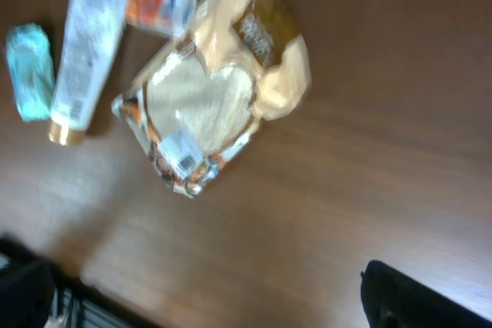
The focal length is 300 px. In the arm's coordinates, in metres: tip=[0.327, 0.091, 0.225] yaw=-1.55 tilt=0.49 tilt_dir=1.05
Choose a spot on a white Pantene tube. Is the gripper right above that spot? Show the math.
White Pantene tube: pixel (95, 23)
Going straight down, the gripper lands at: (301, 163)
Gap right in the image ≈ -0.232 m
Gap up in the image ≈ 0.151 m
Image right, in the arm's axes = (cos(yaw), sin(yaw)) = (cos(-1.55), sin(-1.55)) = (0.021, -1.000)
Image up, in the arm's axes = (-sin(yaw), cos(yaw)) = (1.000, 0.021)
Move = gap right × image right + gap up × image up = -0.232 × (0.021, -1.000) + 0.151 × (1.000, 0.021) = (0.146, 0.235) m
Target = tip + move = (0.327, 0.091) + (0.146, 0.235) = (0.473, 0.326) m
Distance to move = √(0.146² + 0.235²) = 0.277 m
Lined up (within 0.02 m)? 0.277 ≥ 0.02, so no
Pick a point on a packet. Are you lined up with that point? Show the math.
Packet: pixel (225, 79)
Going straight down, the gripper lands at: (301, 163)
Gap right in the image ≈ -0.079 m
Gap up in the image ≈ 0.084 m
Image right, in the arm's axes = (cos(yaw), sin(yaw)) = (cos(-1.55), sin(-1.55)) = (0.021, -1.000)
Image up, in the arm's axes = (-sin(yaw), cos(yaw)) = (1.000, 0.021)
Move = gap right × image right + gap up × image up = -0.079 × (0.021, -1.000) + 0.084 × (1.000, 0.021) = (0.082, 0.081) m
Target = tip + move = (0.327, 0.091) + (0.082, 0.081) = (0.409, 0.172) m
Distance to move = √(0.082² + 0.081²) = 0.115 m
Lined up (within 0.02 m)? 0.115 ≥ 0.02, so no
